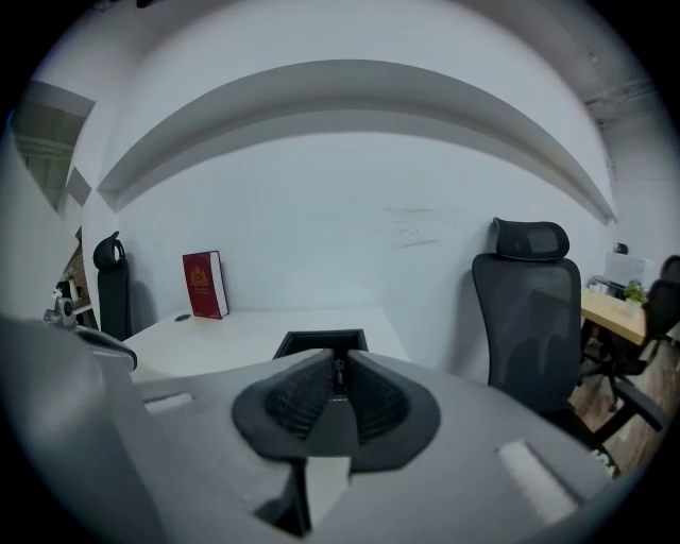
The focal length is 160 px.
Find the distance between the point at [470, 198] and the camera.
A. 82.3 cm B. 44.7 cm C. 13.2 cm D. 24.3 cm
B.
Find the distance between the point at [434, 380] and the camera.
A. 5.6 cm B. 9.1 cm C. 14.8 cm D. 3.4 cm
A.
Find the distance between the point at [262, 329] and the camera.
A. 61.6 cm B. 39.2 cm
B.
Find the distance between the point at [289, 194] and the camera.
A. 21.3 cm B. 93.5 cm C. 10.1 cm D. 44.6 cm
D.
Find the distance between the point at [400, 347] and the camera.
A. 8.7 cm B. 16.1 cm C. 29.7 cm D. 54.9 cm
C.
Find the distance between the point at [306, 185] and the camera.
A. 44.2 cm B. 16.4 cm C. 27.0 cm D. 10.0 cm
A.
